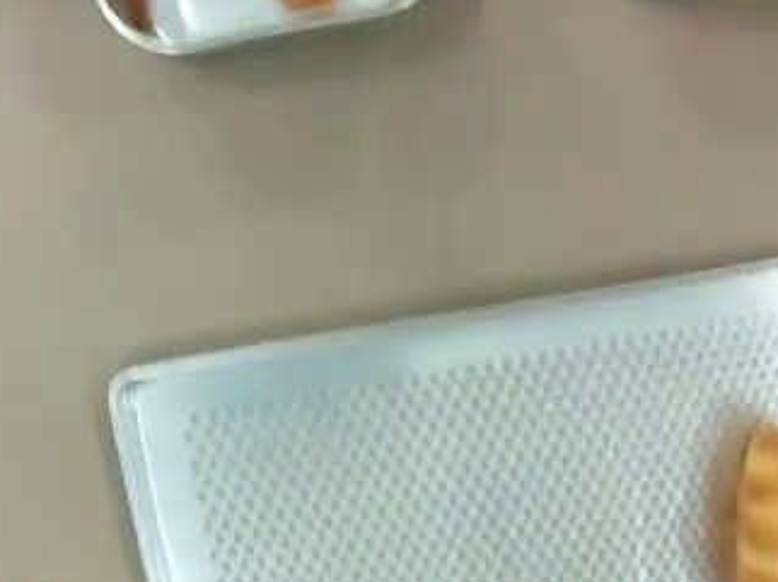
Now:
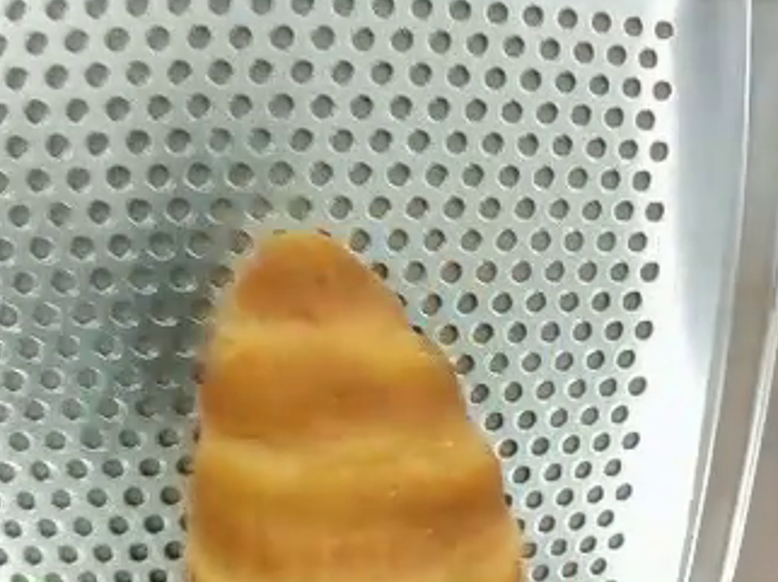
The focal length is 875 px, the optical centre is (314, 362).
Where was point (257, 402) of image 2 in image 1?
[777, 490]
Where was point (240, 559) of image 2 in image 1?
[777, 553]
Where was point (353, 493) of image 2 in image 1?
out of view
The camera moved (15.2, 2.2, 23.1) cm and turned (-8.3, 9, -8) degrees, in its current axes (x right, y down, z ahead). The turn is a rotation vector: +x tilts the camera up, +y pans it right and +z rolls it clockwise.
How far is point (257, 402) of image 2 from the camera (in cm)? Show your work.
Same point in image 1: (777, 490)
Lens distortion: too large to triangulate
Estimated depth ≈ 15.2 cm
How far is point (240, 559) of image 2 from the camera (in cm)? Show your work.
Same point in image 1: (777, 553)
Lens distortion: too large to triangulate
Estimated depth ≈ 15.3 cm
